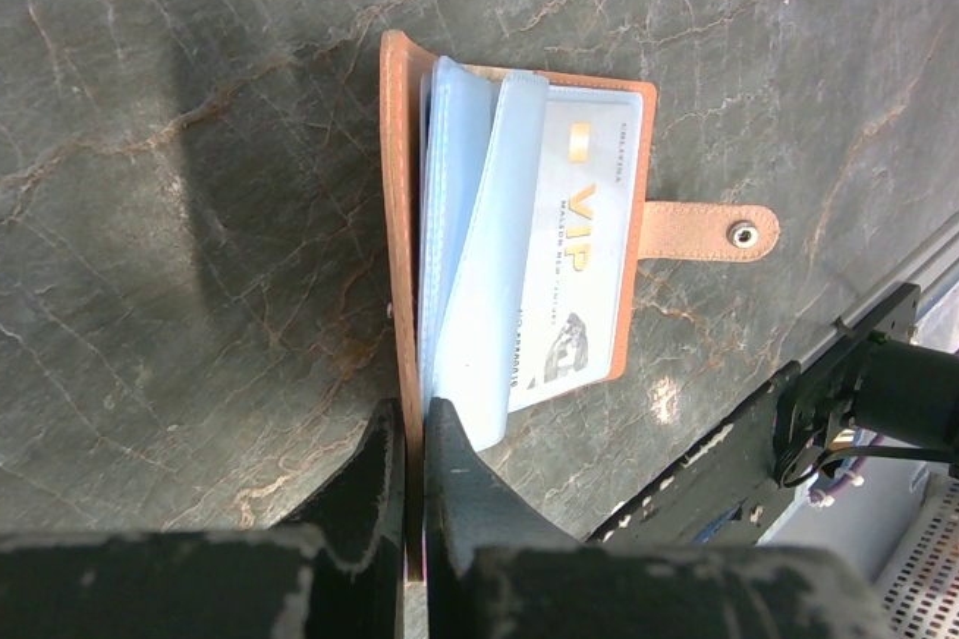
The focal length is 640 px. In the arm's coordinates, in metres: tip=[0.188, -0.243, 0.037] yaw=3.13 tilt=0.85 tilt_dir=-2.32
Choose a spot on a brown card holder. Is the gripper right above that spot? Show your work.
Brown card holder: at (682, 232)
Spot straight below the gripper: (348, 376)
Gap right in the image ≈ 0.133 m
Gap up in the image ≈ 0.030 m
Image right, in the arm's axes = (cos(yaw), sin(yaw)) = (cos(3.13), sin(3.13)) = (-1.000, 0.012)
Image up, in the arm's axes = (-sin(yaw), cos(yaw)) = (-0.012, -1.000)
Move = gap right × image right + gap up × image up = 0.133 × (-1.000, 0.012) + 0.030 × (-0.012, -1.000) = (-0.133, -0.028) m
Goal = tip + move = (0.188, -0.243) + (-0.133, -0.028) = (0.055, -0.271) m
Length of the move = √((-0.133)² + (-0.028)²) = 0.136 m
Lined up (within 0.02 m)? 0.136 ≥ 0.02, so no
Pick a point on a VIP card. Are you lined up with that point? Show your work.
VIP card: at (582, 258)
Spot straight below the gripper: (348, 376)
Gap right in the image ≈ 0.079 m
Gap up in the image ≈ 0.026 m
Image right, in the arm's axes = (cos(yaw), sin(yaw)) = (cos(3.13), sin(3.13)) = (-1.000, 0.012)
Image up, in the arm's axes = (-sin(yaw), cos(yaw)) = (-0.012, -1.000)
Move = gap right × image right + gap up × image up = 0.079 × (-1.000, 0.012) + 0.026 × (-0.012, -1.000) = (-0.079, -0.025) m
Goal = tip + move = (0.188, -0.243) + (-0.079, -0.025) = (0.109, -0.268) m
Length of the move = √((-0.079)² + (-0.025)²) = 0.083 m
Lined up (within 0.02 m)? 0.083 ≥ 0.02, so no
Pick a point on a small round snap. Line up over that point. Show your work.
Small round snap: at (745, 233)
Spot straight below the gripper: (348, 376)
Gap right in the image ≈ 0.143 m
Gap up in the image ≈ 0.031 m
Image right, in the arm's axes = (cos(yaw), sin(yaw)) = (cos(3.13), sin(3.13)) = (-1.000, 0.012)
Image up, in the arm's axes = (-sin(yaw), cos(yaw)) = (-0.012, -1.000)
Move = gap right × image right + gap up × image up = 0.143 × (-1.000, 0.012) + 0.031 × (-0.012, -1.000) = (-0.143, -0.029) m
Goal = tip + move = (0.188, -0.243) + (-0.143, -0.029) = (0.045, -0.272) m
Length of the move = √((-0.143)² + (-0.029)²) = 0.146 m
Lined up before the move (within 0.02 m)? 0.146 ≥ 0.02, so no
